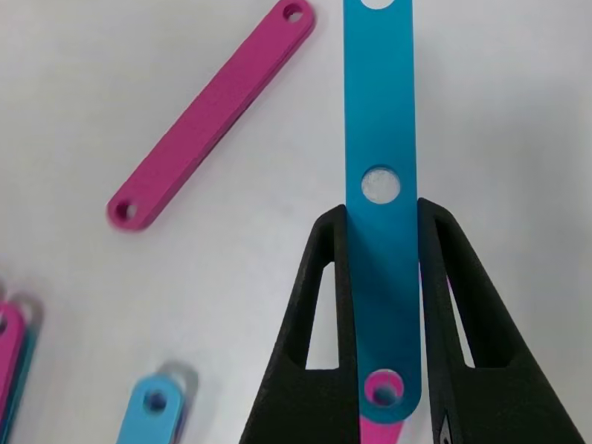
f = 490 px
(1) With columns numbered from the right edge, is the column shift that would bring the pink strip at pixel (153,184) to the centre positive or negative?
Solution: Negative.
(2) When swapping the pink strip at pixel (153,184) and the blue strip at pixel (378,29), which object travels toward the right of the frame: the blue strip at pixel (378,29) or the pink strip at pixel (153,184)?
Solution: The pink strip.
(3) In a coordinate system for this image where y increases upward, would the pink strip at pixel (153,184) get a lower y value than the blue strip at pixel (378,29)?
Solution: Yes.
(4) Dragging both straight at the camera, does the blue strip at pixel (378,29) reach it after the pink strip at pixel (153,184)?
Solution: No.
